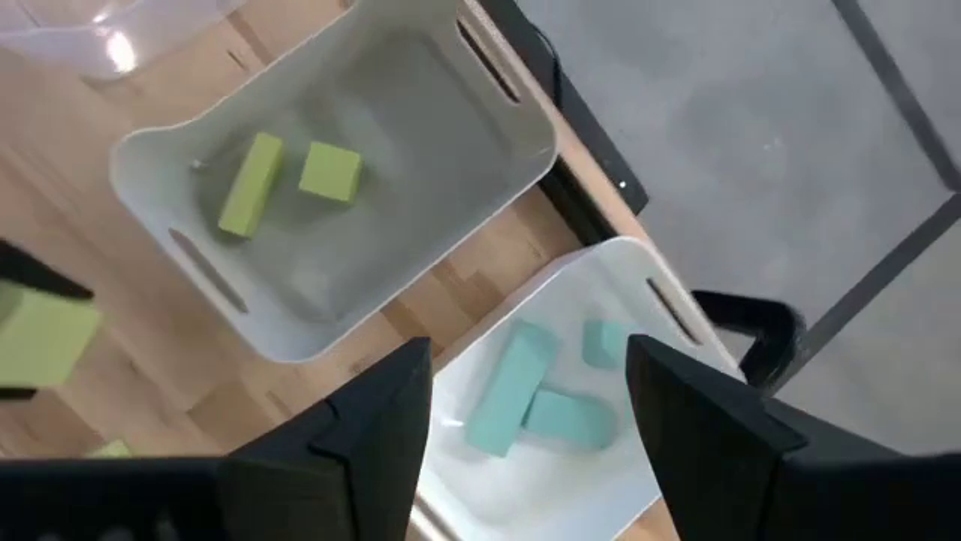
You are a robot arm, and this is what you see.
Query: Robot self-check: advance 400 mm in gripper direction; still short of the yellow-green block at (245, 205)? Return a boolean.
Result: false
Query: Robot self-check: advance 90 mm in gripper direction; still short of the small teal block at (532, 347)? Return a boolean.
Result: true
Query: The yellow-green block at (245, 205) sits on which side of the fingers, left or right? Use a full sentence.
Result: To bring the tool in line with the yellow-green block at (245, 205), nudge it left.
